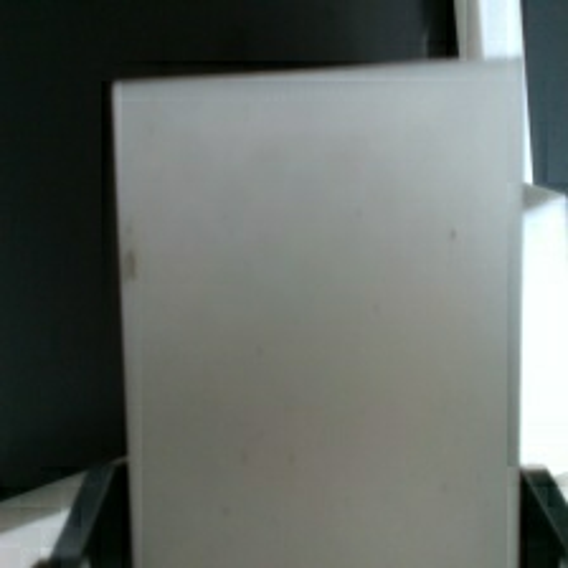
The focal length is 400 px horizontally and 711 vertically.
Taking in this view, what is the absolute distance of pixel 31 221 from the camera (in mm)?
244

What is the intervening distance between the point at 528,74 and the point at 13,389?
332 millimetres

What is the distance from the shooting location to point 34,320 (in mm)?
252

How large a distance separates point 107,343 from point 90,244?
3.6cm

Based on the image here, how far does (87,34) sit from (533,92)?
0.843 feet

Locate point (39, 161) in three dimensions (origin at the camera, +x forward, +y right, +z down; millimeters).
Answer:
(240, -149, -40)

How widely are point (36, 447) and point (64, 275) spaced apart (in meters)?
0.07

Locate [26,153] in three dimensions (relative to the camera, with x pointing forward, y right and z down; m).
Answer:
(0.240, -0.156, -0.042)

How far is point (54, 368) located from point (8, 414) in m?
0.04

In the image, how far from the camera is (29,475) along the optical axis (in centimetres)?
26.4

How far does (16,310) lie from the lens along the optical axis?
0.25m

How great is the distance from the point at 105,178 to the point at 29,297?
6.6cm

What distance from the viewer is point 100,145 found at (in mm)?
239

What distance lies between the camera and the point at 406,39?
0.23 m

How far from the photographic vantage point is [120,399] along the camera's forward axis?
10.14 inches

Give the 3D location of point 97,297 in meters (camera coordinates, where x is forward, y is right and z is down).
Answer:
(0.250, -0.118, 0.006)

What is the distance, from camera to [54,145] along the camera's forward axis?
239mm

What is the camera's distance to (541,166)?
23.5 cm
